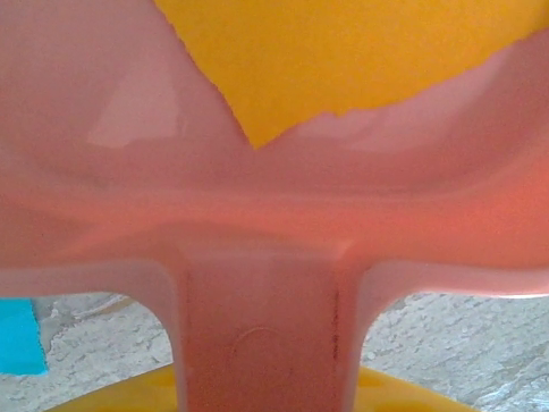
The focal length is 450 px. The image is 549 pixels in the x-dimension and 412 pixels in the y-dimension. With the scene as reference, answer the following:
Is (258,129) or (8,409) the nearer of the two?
(258,129)

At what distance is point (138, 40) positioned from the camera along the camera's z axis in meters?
0.085

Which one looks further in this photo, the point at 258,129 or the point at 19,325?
the point at 19,325

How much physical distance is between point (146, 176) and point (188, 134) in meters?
0.012

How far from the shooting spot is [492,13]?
0.086 m

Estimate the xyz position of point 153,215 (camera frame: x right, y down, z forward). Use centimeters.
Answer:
(-2.1, 0.2, 7.6)

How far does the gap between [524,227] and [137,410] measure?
0.067 metres

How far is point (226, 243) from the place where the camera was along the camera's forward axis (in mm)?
60

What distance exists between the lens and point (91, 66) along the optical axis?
8.5 cm

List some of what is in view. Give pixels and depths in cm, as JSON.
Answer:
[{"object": "orange scrap", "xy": [374, 35], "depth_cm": 8.7}]

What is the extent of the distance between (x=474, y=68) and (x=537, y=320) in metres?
0.095

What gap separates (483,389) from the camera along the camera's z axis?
159 mm

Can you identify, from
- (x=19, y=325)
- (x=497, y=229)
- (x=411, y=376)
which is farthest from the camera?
(x=411, y=376)

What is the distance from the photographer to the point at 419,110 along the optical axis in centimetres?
9.1

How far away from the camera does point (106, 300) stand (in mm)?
125

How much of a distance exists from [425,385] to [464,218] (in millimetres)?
100

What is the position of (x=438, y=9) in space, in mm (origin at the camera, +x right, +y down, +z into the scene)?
(31, -37, 86)

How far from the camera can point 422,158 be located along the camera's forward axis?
9.1cm
